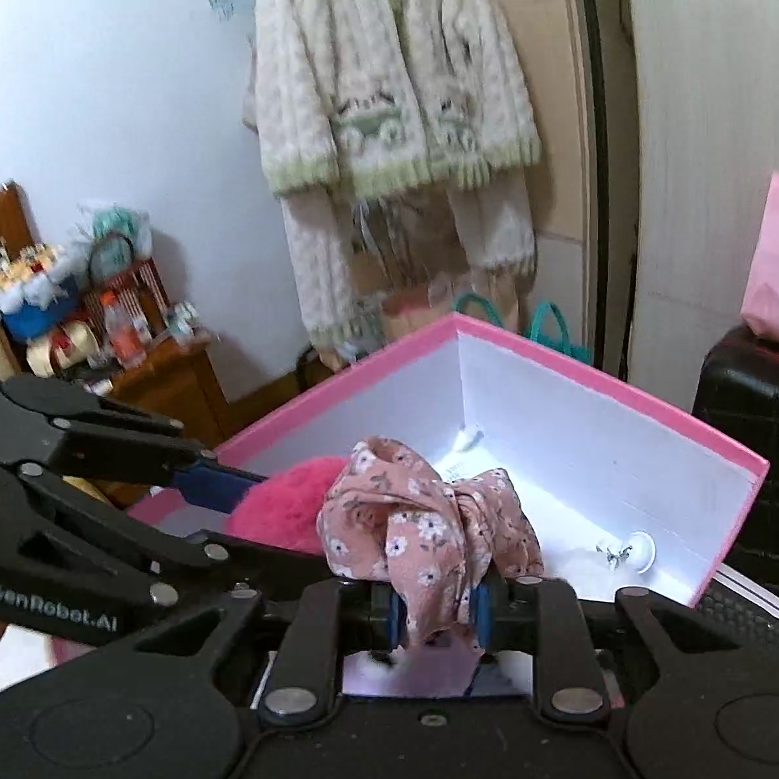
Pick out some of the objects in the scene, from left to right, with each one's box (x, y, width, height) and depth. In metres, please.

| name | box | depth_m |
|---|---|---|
| wooden cabinet | [96, 339, 136, 167] | 0.973 |
| plastic bottle | [101, 290, 46, 80] | 0.905 |
| pink and white box | [132, 315, 636, 289] | 0.277 |
| white knit cardigan | [255, 0, 286, 346] | 0.663 |

